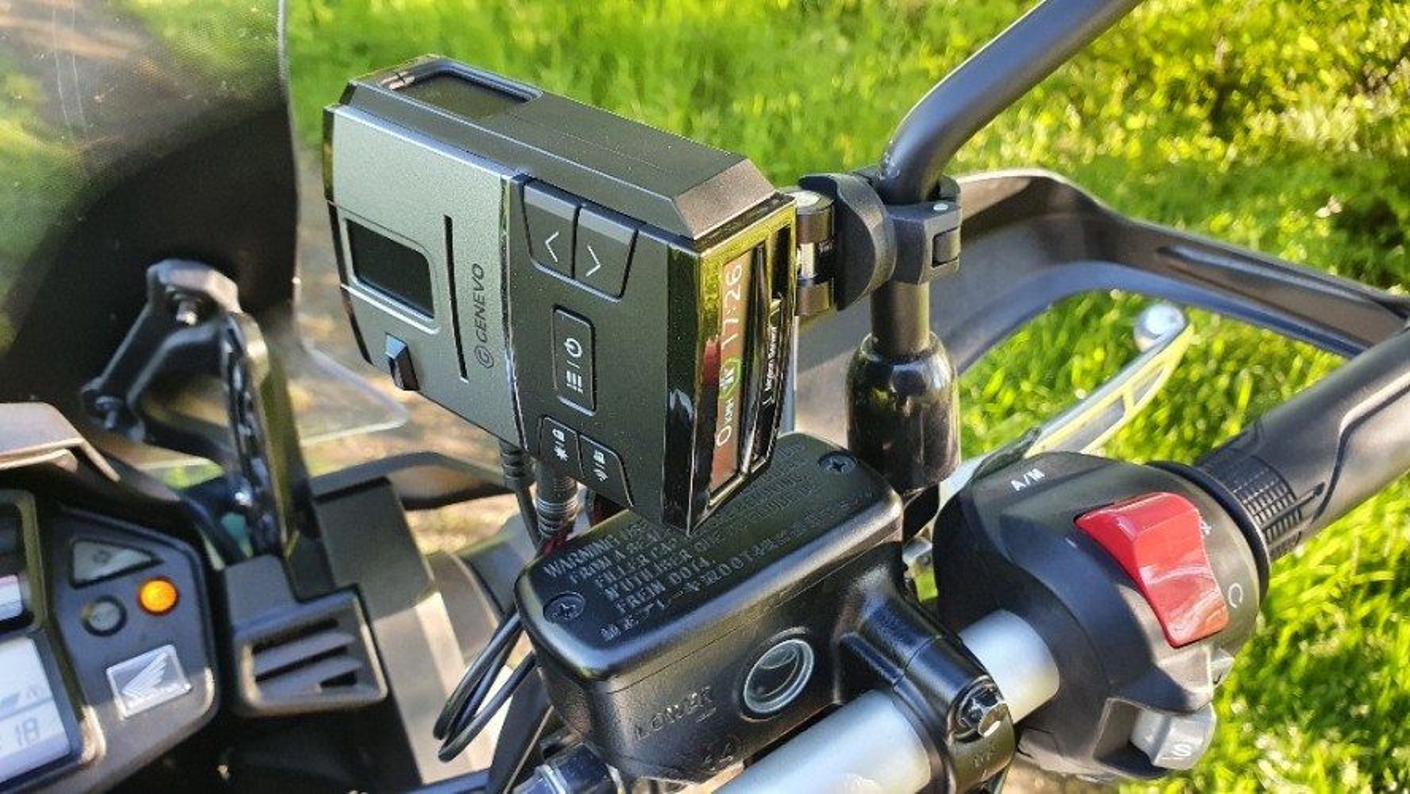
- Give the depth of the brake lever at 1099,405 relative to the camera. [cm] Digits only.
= 65.5
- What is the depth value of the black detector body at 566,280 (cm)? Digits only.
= 42.7
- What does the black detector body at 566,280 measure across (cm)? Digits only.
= 7.4
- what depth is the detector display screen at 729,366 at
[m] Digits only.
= 0.418
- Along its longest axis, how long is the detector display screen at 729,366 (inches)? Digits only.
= 1.8
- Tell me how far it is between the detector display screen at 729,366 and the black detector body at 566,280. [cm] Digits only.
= 4.0
